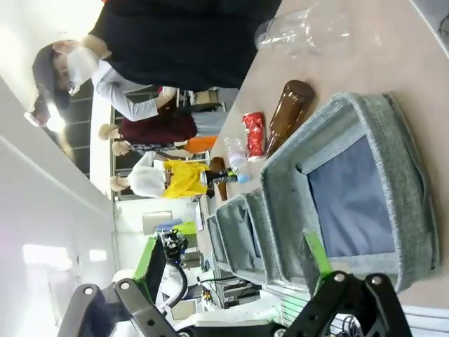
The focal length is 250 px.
<question>In this image, which is closer: the crushed red can at pixel (253, 121) or the grey basket at pixel (293, 210)? Return JSON.</question>
<answer>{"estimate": "grey basket"}</answer>
<question>Determine the physical width of the crushed red can at pixel (253, 121). I need it in cm. No need to be exact. Return JSON.</question>
<answer>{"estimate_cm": 5}</answer>
<question>How much length does the crushed red can at pixel (253, 121) have? I need it in cm. No need to be exact. Return JSON.</question>
<answer>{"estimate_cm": 12}</answer>
